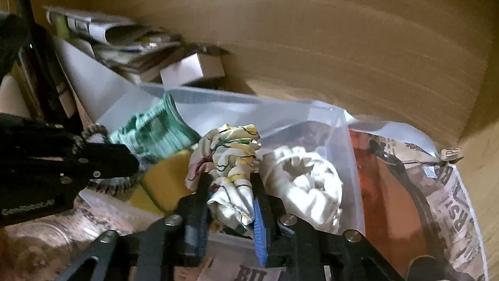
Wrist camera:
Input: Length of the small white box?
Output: 9.5 cm
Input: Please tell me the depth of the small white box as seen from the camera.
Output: 27.8 cm
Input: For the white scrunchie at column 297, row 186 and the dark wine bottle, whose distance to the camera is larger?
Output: the dark wine bottle
